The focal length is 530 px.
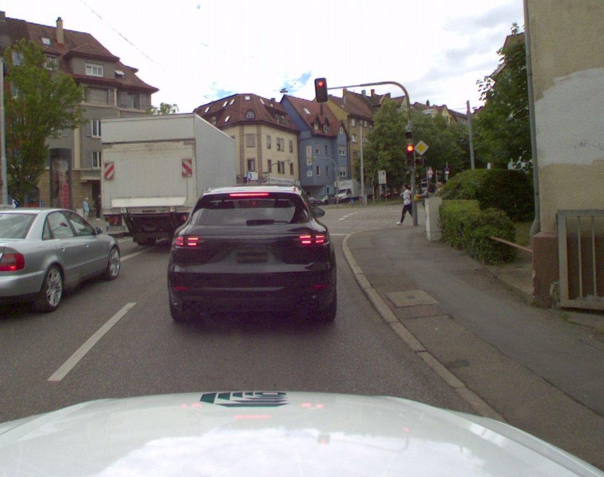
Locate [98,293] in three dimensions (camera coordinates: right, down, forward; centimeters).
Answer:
(-322, 85, 798)

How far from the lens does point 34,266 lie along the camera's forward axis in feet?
20.4

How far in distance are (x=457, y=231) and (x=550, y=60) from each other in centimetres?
479

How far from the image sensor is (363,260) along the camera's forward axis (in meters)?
10.8

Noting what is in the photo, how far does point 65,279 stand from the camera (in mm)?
7218

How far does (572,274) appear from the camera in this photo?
21.5ft

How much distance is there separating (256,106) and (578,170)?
6626 centimetres

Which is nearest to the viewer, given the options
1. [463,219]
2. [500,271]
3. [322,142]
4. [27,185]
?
[500,271]

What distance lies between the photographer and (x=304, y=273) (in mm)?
5746

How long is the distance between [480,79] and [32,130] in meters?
22.9

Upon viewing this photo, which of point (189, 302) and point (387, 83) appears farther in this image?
point (387, 83)

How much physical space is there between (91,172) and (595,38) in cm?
5103

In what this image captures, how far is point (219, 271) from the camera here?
5765 mm

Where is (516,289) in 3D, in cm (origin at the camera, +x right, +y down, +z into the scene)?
(268, 61, 726)

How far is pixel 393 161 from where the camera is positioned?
64787 mm

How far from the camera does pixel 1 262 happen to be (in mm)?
5984

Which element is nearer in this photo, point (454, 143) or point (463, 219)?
point (463, 219)

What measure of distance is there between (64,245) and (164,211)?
600 cm

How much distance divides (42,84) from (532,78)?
2631 centimetres

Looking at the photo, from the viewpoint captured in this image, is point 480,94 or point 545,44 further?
point 480,94

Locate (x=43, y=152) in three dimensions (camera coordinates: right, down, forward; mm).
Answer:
(-14996, -4855, 28227)

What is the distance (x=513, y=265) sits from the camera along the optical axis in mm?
8677

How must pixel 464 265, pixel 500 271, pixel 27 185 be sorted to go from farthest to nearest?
pixel 27 185 > pixel 464 265 > pixel 500 271
